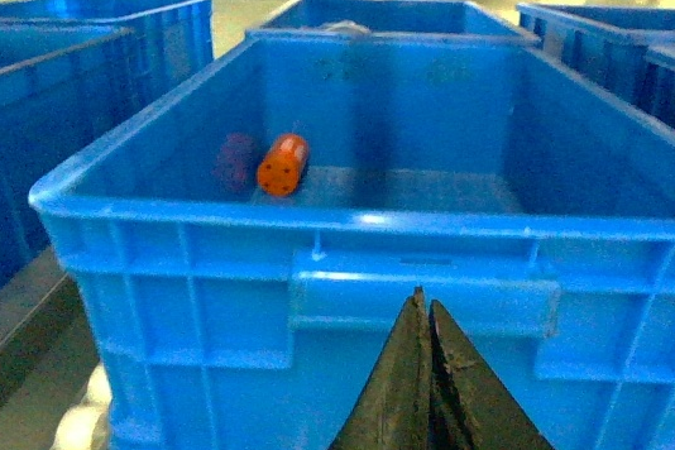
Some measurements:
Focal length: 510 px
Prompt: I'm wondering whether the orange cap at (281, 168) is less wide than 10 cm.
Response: yes

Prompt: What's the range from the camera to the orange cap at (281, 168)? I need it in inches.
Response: Roughly 21 in from the viewpoint.

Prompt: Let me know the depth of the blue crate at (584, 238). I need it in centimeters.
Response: It's roughly 19 cm from the lens.

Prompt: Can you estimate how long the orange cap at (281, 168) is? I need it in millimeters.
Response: Probably 71 mm.

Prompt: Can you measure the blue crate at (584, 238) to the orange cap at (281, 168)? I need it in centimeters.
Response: About 39 cm, straight-line.

